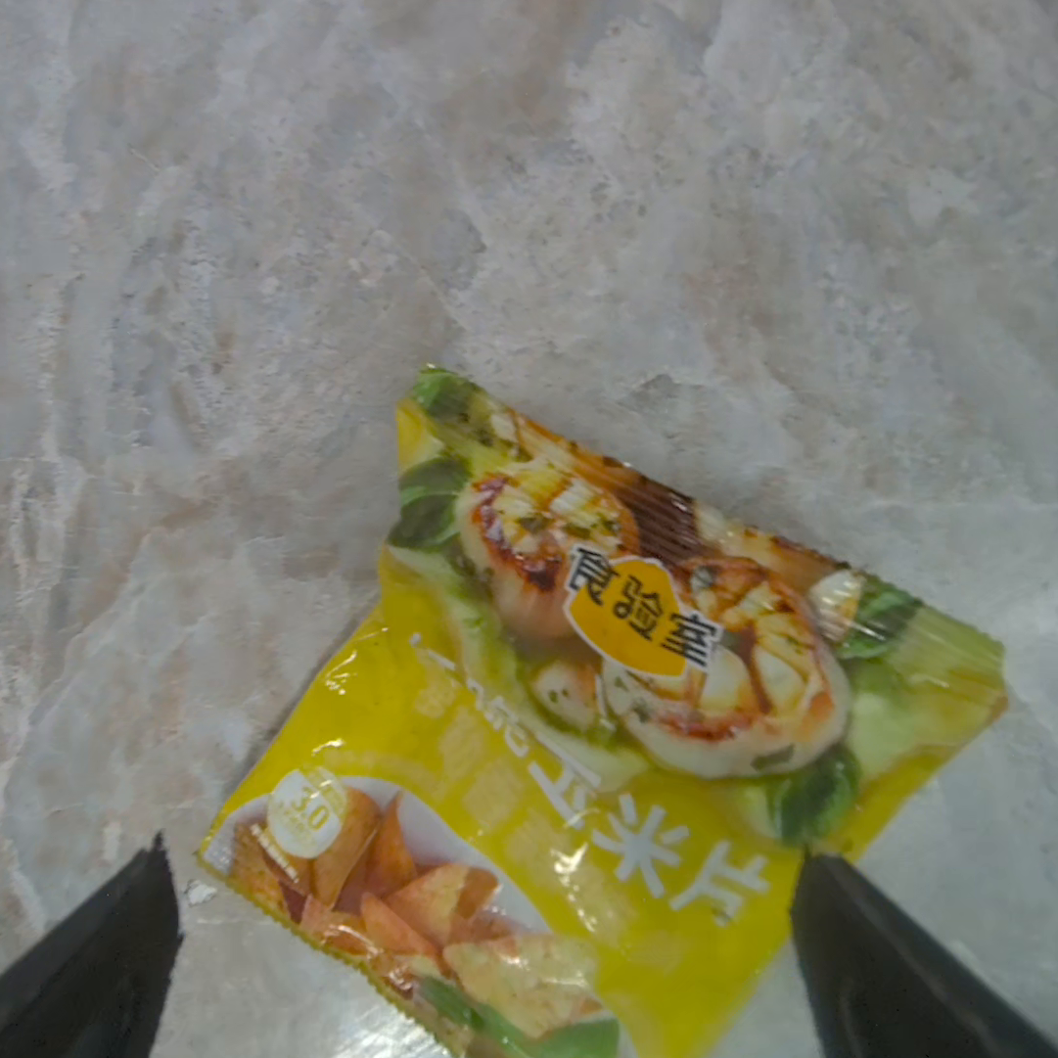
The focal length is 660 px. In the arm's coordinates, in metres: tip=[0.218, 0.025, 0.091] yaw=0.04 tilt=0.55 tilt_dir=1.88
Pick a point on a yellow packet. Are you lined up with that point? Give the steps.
Yellow packet: pixel (626, 704)
Where the gripper would land: (517, 780)
Error right in the picture ≈ 0.022 m
Error up in the picture ≈ 0.018 m
Picture right, in the arm's axes = (cos(yaw), sin(yaw)) = (cos(0.04), sin(0.04)) = (0.999, 0.040)
Picture up, in the arm's axes = (-sin(yaw), cos(yaw)) = (-0.040, 0.999)
Move = error right · picture right + error up · picture up = 0.022 · (0.999, 0.040) + 0.018 · (-0.040, 0.999) = (0.021, 0.019) m
Target = tip + move = (0.218, 0.025) + (0.021, 0.019) = (0.239, 0.044) m
Distance to move = √(0.021² + 0.019²) = 0.028 m
Lined up (within 0.02 m)? 0.028 ≥ 0.02, so no
